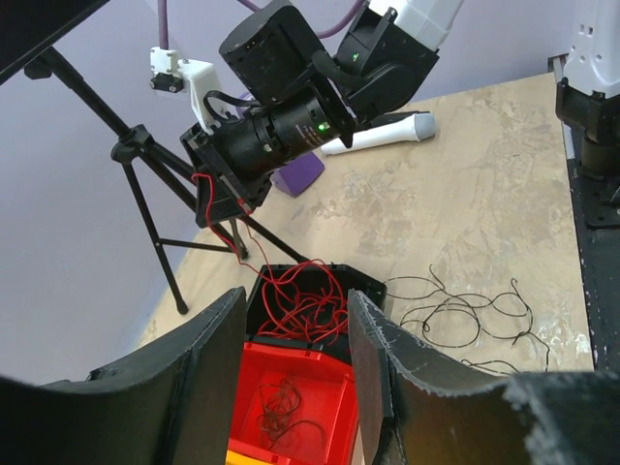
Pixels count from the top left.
(1) Is the point at (475, 18) less than 430 mm from the camera?
Solution: No.
(2) So how far away from us is the point at (253, 110) in this picture in millimetres? Reply in plain English.
Solution: About 347 mm.
(3) What's the camera's distance to the point at (96, 147) in millimetres? Reply in plain English.
Solution: It's 695 mm away.
(4) Checking: how far is the point at (468, 228) from the point at (253, 110) in millimetres? Reply in plain English.
Solution: I'd say 354 mm.
(5) Tell me how far into the scene the point at (84, 261) sits, measured from the camera. Report lengths in millimetres. Reply in plain English.
Solution: It's about 670 mm away.
(6) What's farther from the viewpoint: the point at (468, 228) or the point at (83, 360)? Reply in plain English.
Solution: The point at (83, 360), it's more distant.
(7) Estimate the distance between the camera and the point at (306, 214). Report lengths in millimetres. Reply in plain English.
Solution: Around 716 mm.
